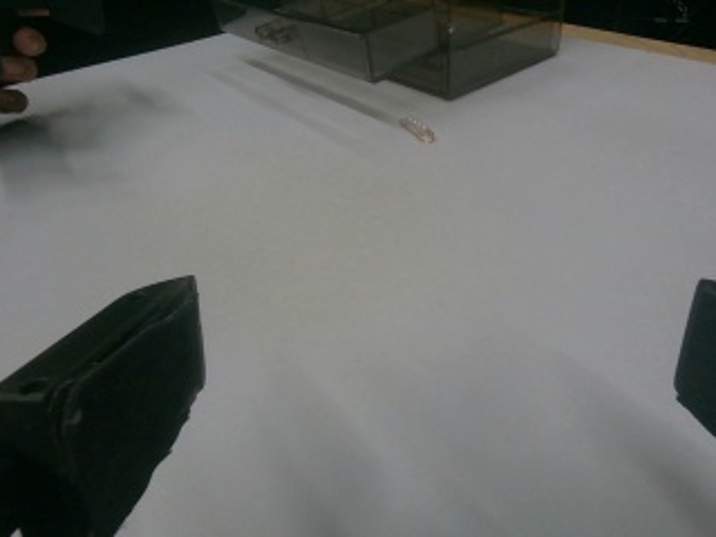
Query: Compute the depth difference, point [491, 191] minus point [48, 354]. In millimeters, please. Roughly is fine. Leave out the unit.
Result: 195
Query: Report the depth value at point [558, 397]. In millimeters, please. Roughly is fine. Leave out the unit.
Result: 162
Query: Point [323, 133] is how far from the camera in millimeters? Roughly is fine. Leave out the unit.
Result: 342
